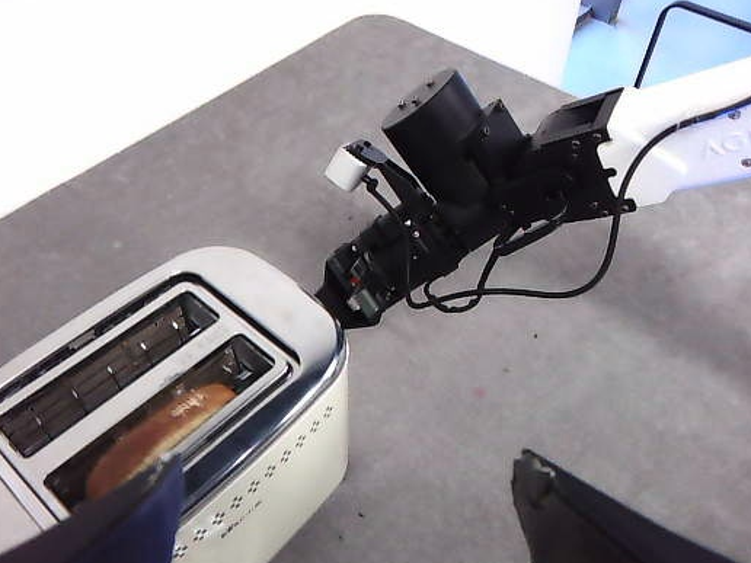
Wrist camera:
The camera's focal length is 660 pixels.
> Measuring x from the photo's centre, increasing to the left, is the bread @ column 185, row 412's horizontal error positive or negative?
positive
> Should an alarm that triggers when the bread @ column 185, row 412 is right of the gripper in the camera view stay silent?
yes
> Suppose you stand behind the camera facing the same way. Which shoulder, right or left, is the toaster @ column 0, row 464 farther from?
right
